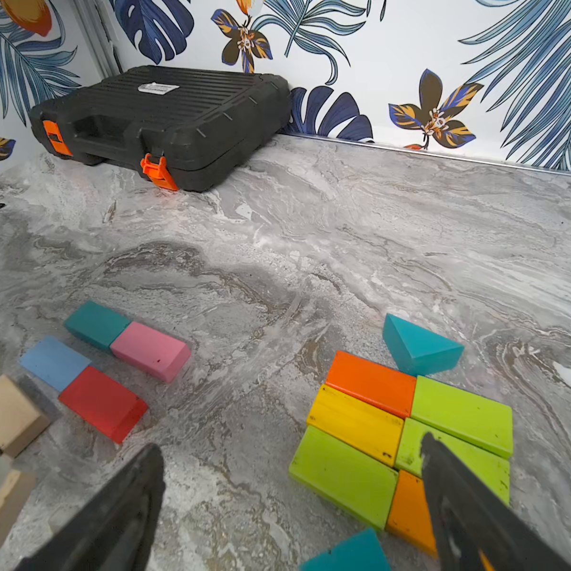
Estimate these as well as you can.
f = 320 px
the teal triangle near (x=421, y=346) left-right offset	0.090 m right
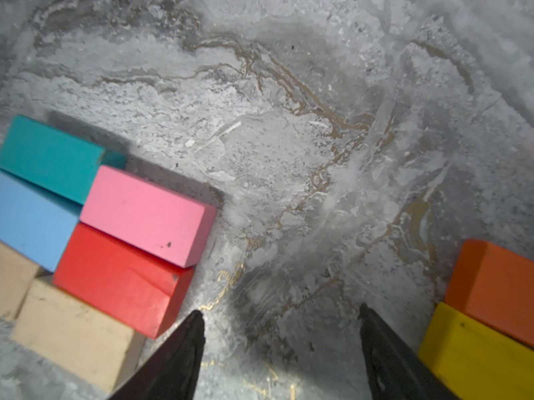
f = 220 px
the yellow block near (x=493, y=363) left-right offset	0.082 m right
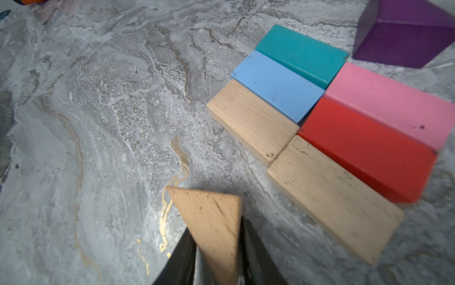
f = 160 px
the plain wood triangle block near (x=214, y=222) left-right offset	0.004 m left
